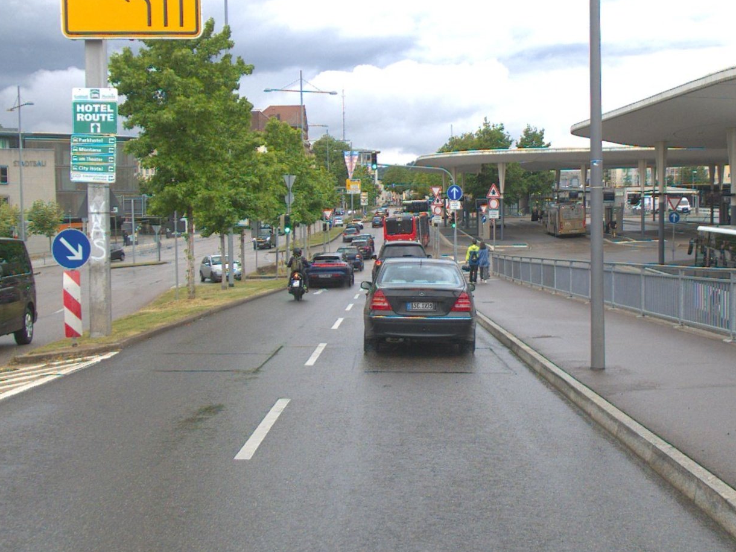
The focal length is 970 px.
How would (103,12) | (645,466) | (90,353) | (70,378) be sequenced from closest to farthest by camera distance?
1. (645,466)
2. (70,378)
3. (90,353)
4. (103,12)

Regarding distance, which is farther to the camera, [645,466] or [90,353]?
[90,353]

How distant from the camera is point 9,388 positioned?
36.5 feet

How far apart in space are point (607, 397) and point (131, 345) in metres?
8.77

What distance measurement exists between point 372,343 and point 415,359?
71 centimetres

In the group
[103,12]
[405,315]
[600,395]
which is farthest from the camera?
[103,12]

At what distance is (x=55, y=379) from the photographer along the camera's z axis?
38.7 feet

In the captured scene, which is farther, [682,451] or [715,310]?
[715,310]

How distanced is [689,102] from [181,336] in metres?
23.6

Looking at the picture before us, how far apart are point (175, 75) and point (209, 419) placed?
57.7ft

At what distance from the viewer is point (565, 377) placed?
1085 centimetres

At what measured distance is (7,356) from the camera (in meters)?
16.2

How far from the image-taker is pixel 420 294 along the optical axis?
13689 mm

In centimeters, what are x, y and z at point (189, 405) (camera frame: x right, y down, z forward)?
(-177, 123, 983)

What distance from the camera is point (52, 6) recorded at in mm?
16344

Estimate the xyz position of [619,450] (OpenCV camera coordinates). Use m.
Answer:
(1.97, 1.30, 7.58)

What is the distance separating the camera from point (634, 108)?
39229 mm

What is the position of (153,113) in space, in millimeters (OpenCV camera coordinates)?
(-5745, -4169, 26368)

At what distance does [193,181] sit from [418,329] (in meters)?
14.8

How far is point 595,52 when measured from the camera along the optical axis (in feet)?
36.0

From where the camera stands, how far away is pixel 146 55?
2737 centimetres

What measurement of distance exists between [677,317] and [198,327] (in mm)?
9083

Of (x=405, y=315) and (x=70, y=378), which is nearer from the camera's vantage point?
(x=70, y=378)
